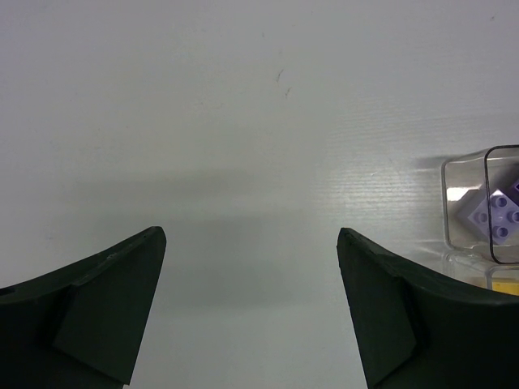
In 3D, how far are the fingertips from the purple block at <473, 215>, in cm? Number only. 19
